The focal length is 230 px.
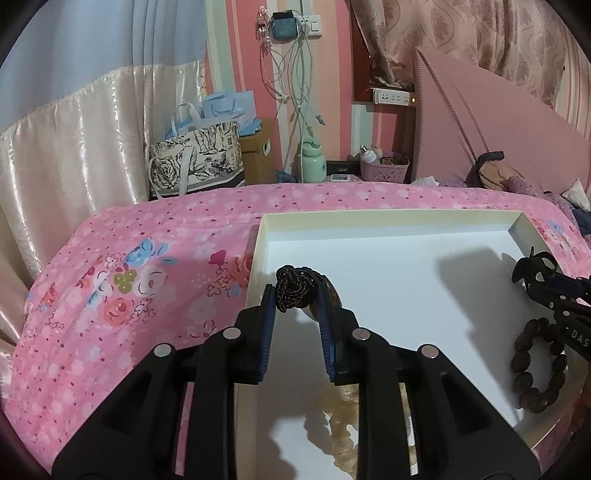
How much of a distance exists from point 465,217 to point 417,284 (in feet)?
0.343

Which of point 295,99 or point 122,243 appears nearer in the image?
point 122,243

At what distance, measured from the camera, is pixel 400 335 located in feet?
0.466

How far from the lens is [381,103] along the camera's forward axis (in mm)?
703

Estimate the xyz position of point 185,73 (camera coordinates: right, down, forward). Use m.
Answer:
(-0.417, -0.614, 0.630)

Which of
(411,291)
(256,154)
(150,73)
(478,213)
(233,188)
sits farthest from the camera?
(256,154)

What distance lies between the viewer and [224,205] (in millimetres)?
265

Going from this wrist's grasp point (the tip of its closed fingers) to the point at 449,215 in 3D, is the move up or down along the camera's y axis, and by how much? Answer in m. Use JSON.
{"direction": "up", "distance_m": 0.055}

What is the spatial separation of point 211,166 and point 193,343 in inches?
17.50

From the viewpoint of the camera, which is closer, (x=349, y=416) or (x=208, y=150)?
(x=349, y=416)

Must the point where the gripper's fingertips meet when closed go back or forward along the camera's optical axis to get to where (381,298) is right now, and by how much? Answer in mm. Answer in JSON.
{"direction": "forward", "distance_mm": 36}

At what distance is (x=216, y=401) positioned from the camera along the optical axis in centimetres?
4.5

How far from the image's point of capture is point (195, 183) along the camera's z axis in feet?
1.646

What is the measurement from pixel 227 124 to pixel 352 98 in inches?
20.47

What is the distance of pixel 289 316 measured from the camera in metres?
0.162

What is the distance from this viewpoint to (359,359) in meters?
0.066

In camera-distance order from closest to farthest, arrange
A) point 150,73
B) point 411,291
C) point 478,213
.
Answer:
point 411,291
point 478,213
point 150,73

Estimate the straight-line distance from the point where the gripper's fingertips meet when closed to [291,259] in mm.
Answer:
72

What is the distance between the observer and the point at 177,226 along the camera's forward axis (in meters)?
0.237

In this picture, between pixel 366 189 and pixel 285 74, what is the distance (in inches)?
27.15

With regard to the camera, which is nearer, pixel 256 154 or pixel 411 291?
pixel 411 291

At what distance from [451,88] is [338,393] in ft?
3.163

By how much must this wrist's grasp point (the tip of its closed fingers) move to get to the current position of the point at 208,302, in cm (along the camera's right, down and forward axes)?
(-7.1, 2.0, 4.2)

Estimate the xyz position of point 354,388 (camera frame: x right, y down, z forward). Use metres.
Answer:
(0.033, 0.087, 0.106)

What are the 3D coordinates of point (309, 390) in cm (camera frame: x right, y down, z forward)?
(0.9, 9.9, 12.1)

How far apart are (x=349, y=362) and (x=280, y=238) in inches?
6.16

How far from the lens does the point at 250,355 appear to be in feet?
0.225
